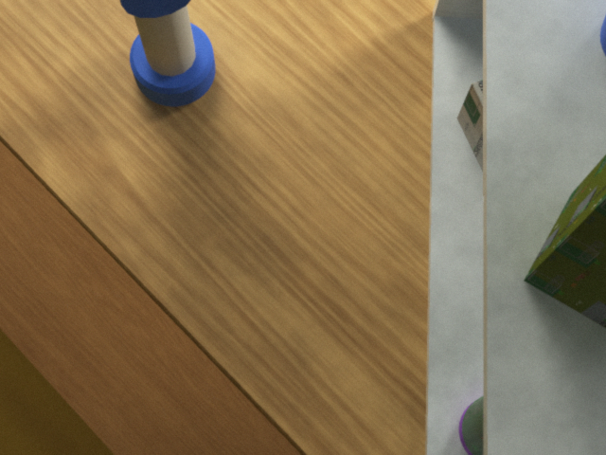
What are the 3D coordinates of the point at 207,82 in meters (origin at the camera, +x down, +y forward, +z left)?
(-0.138, 0.875, 0.091)

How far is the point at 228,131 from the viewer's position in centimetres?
87.9

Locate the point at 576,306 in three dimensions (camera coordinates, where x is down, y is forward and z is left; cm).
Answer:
(4.9, 56.3, -16.9)

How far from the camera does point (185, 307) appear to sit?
82.5cm

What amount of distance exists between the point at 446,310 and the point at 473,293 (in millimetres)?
30

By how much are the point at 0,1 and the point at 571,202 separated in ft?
2.047

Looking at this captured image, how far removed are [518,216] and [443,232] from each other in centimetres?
25.2

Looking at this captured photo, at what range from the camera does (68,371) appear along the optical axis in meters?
1.691

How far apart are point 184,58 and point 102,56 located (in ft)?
0.361

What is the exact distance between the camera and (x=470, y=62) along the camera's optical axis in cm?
89.4

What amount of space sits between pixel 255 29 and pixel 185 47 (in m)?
0.113

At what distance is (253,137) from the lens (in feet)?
2.879

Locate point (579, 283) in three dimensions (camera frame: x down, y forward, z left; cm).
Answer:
(3.3, 53.0, -16.1)

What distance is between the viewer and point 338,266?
0.840m

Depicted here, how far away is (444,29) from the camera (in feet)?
2.968

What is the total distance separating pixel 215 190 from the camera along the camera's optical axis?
0.860 m

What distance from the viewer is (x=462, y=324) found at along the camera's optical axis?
0.814 m
